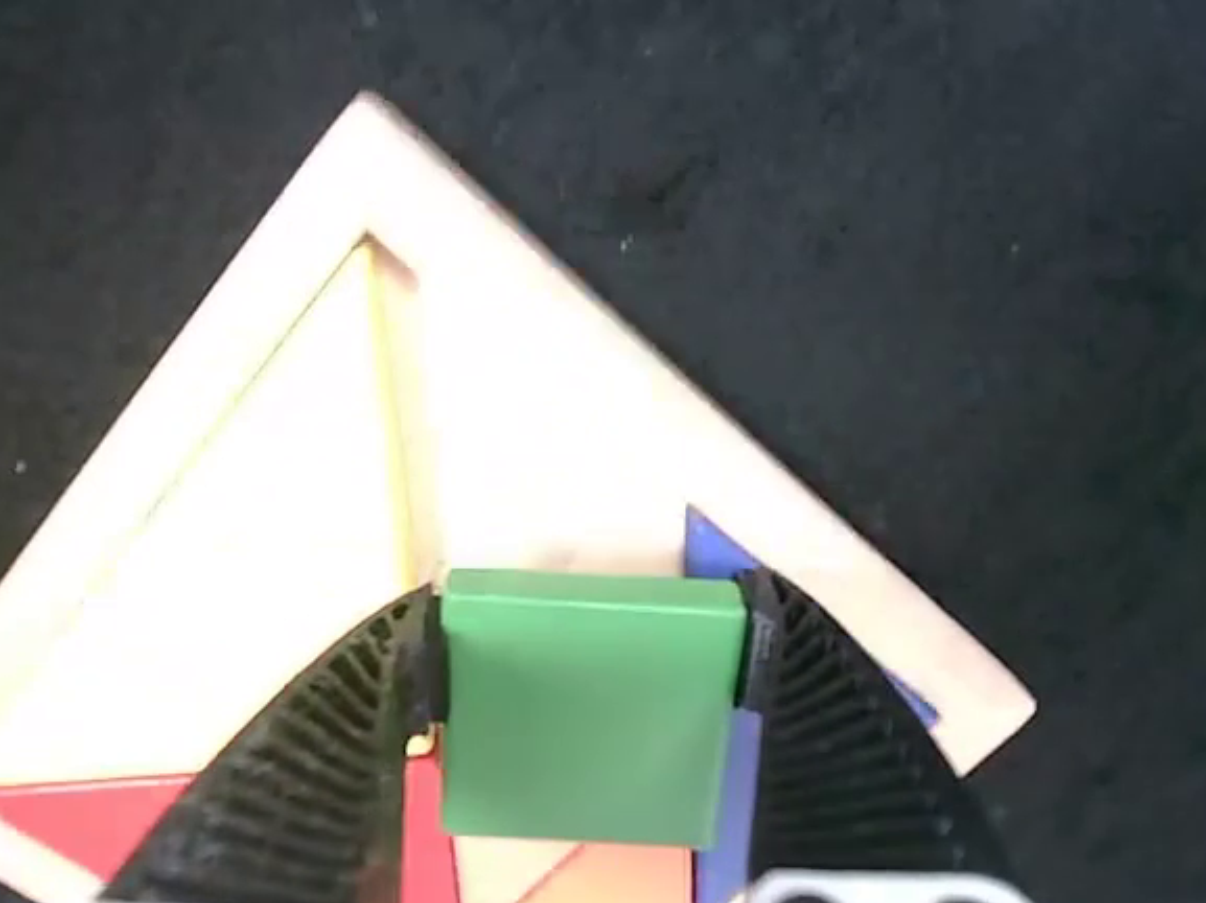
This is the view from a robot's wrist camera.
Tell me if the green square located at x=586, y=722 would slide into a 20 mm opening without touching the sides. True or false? false
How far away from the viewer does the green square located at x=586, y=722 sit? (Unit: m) I'd estimate 0.126 m.
